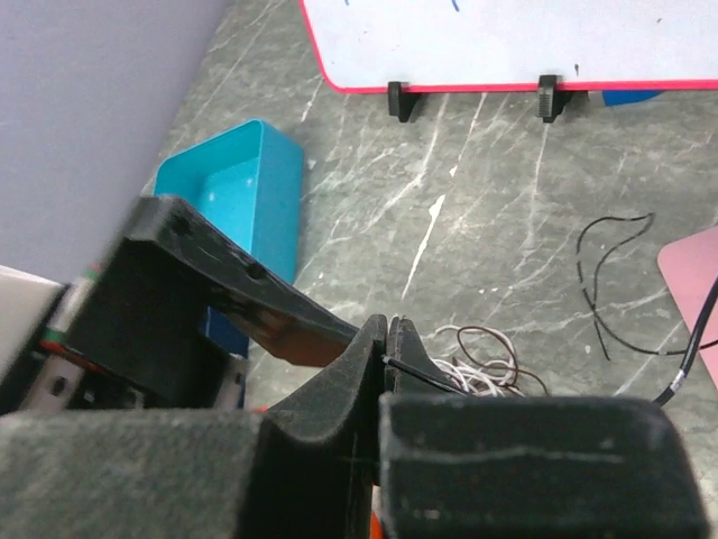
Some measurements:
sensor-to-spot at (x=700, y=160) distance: 31 centimeters.
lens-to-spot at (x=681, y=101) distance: 33 centimeters.
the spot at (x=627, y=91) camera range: 35 centimeters.
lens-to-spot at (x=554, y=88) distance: 35 centimeters.
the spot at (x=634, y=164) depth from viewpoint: 34 centimeters.
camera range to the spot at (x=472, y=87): 41 centimeters.
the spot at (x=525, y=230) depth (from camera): 38 centimeters.
